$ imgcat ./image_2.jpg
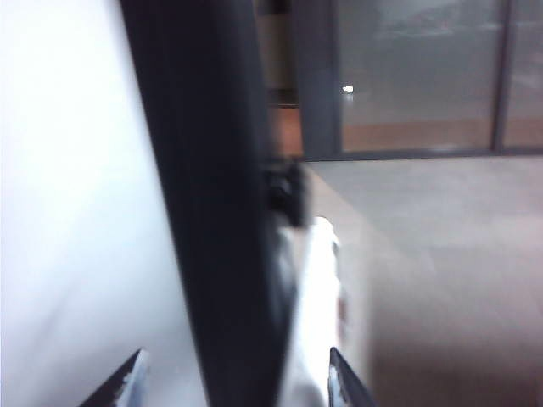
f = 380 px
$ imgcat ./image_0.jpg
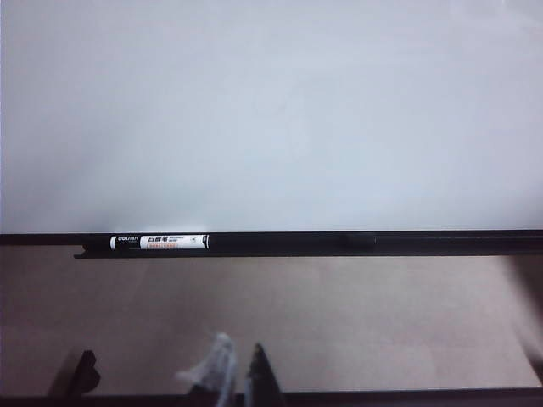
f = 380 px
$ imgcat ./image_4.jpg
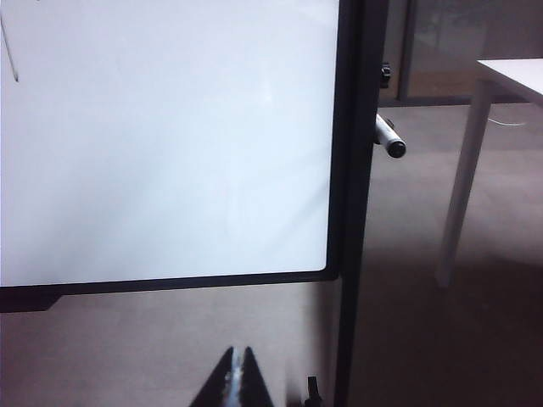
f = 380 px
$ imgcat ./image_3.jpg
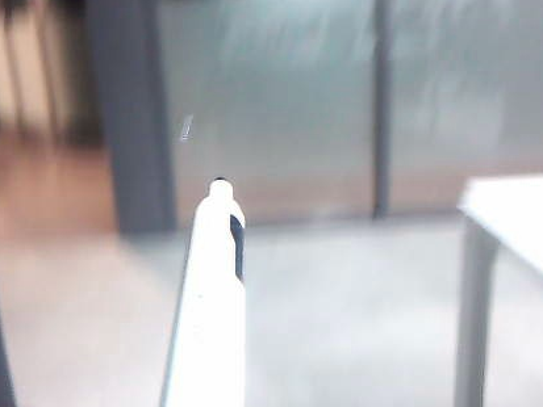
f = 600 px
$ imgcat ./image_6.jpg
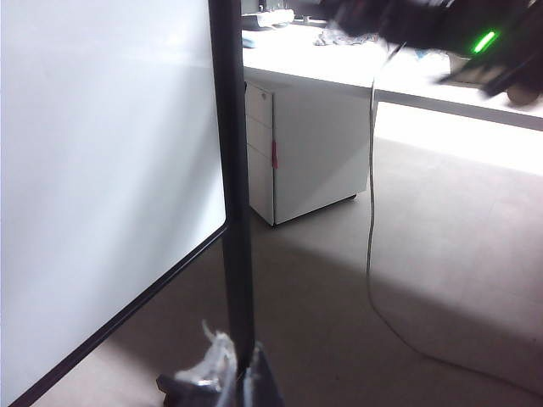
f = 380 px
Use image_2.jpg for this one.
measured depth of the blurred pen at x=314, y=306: 0.14 meters.
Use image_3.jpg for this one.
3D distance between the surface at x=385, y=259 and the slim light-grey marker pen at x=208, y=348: 2.58 meters.
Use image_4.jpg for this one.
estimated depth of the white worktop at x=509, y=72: 0.91 meters.
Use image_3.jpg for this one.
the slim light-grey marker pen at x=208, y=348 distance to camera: 0.11 meters.
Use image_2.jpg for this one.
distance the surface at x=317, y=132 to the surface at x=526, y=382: 1.90 meters.
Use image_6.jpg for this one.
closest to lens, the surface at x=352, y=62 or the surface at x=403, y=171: The surface at x=352, y=62.
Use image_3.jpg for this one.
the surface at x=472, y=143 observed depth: 2.94 meters.
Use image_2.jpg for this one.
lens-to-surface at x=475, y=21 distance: 2.32 meters.
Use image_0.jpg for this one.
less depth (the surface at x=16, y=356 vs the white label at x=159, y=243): The white label at x=159, y=243.
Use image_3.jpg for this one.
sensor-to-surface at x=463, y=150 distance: 2.95 meters.
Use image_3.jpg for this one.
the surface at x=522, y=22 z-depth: 2.78 meters.
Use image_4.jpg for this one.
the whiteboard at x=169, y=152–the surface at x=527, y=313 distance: 1.32 meters.
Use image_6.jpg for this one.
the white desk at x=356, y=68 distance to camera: 0.91 meters.
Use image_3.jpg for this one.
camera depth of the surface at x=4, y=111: 2.84 meters.
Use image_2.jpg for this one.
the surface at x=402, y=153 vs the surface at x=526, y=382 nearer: The surface at x=526, y=382.
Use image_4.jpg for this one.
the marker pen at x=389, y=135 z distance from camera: 0.36 meters.
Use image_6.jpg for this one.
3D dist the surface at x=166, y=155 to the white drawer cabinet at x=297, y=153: 1.08 meters.
